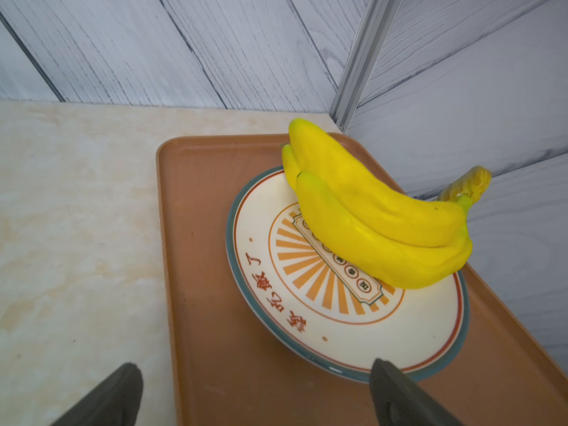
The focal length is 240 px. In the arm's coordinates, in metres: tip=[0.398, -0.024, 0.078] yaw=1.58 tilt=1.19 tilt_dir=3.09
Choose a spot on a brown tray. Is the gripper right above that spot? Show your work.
Brown tray: pixel (217, 372)
Where the gripper would land: (244, 390)
Offset right in the image ≈ -0.017 m
Offset up in the image ≈ 0.008 m
Image right, in the arm's axes = (cos(yaw), sin(yaw)) = (cos(1.58), sin(1.58)) = (-0.009, 1.000)
Image up, in the arm's axes = (-sin(yaw), cos(yaw)) = (-1.000, -0.009)
Move = offset right × image right + offset up × image up = -0.017 × (-0.009, 1.000) + 0.008 × (-1.000, -0.009) = (-0.008, -0.017) m
Target = tip + move = (0.398, -0.024) + (-0.008, -0.017) = (0.390, -0.041) m
Distance to move = √((-0.008)² + (-0.017)²) = 0.019 m
Lined up (within 0.02 m)? 0.019 < 0.02, so yes
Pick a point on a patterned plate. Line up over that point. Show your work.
Patterned plate: pixel (290, 320)
Where the gripper would land: (244, 390)
Offset right in the image ≈ 0.025 m
Offset up in the image ≈ 0.034 m
Image right, in the arm's axes = (cos(yaw), sin(yaw)) = (cos(1.58), sin(1.58)) = (-0.009, 1.000)
Image up, in the arm's axes = (-sin(yaw), cos(yaw)) = (-1.000, -0.009)
Move = offset right × image right + offset up × image up = 0.025 × (-0.009, 1.000) + 0.034 × (-1.000, -0.009) = (-0.034, 0.025) m
Target = tip + move = (0.398, -0.024) + (-0.034, 0.025) = (0.364, 0.001) m
Distance to move = √((-0.034)² + 0.025²) = 0.042 m
Lined up already (within 0.02 m)? 0.042 ≥ 0.02, so no
